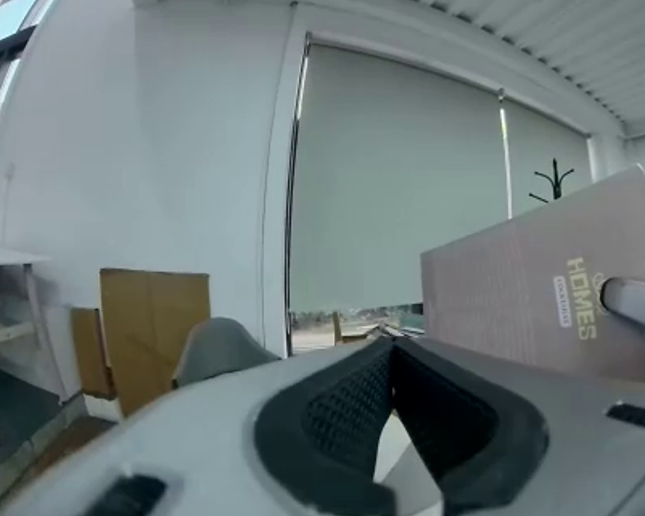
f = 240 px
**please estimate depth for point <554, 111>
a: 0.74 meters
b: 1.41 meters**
b: 1.41 meters

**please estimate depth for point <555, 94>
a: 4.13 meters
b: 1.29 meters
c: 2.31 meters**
b: 1.29 meters

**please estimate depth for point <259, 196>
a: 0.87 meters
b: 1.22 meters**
b: 1.22 meters

